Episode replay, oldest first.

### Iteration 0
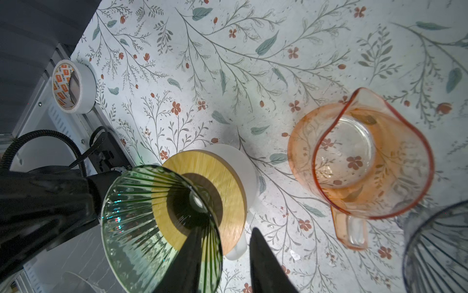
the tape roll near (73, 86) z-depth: 14 in
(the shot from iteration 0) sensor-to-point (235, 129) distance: 9 in

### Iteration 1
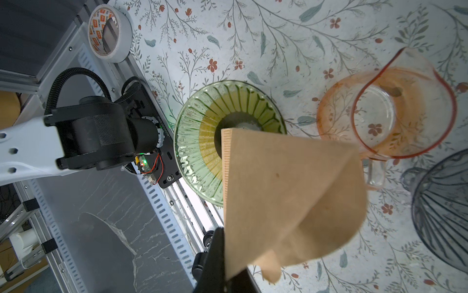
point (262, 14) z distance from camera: 10 in
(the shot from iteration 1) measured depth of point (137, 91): 13 in

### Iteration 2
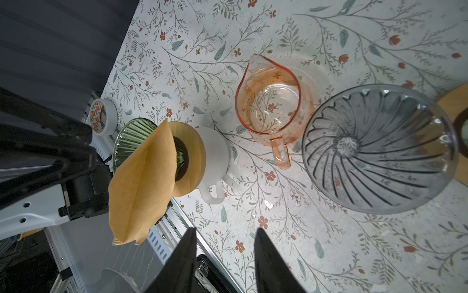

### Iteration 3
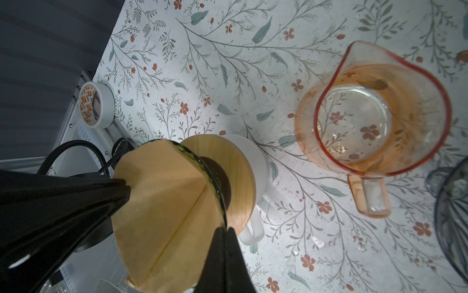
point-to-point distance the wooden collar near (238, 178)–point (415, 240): 8 in
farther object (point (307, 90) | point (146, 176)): Point (307, 90)

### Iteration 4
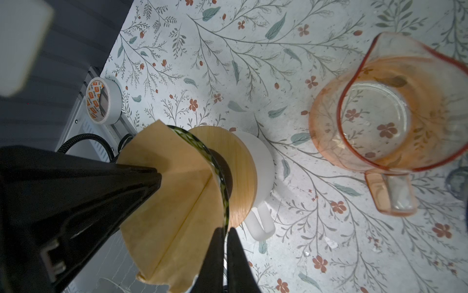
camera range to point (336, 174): 8 in

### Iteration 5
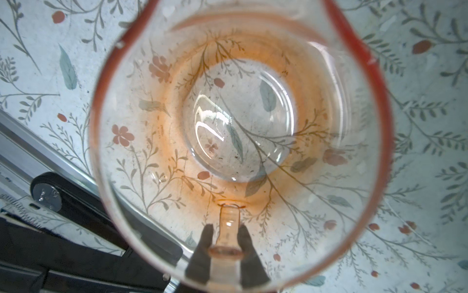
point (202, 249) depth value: 3 in
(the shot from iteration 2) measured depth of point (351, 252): 9 in
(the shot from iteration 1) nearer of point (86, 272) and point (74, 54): Point (74, 54)
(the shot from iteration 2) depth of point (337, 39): 9 in
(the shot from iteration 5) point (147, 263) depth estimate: 6 in
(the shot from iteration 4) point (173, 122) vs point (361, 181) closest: Point (361, 181)
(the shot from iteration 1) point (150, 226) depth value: 14 in
